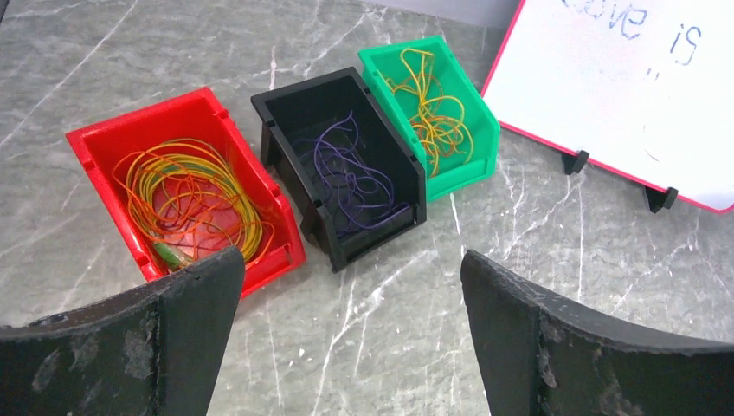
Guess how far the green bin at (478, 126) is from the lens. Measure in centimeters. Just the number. 44.8
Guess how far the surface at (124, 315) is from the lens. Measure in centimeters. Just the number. 8.0
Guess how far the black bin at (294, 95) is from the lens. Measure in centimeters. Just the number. 37.4
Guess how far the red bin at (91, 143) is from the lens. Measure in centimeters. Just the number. 29.9
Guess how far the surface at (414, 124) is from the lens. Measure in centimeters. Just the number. 48.9
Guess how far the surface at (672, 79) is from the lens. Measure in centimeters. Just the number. 50.8
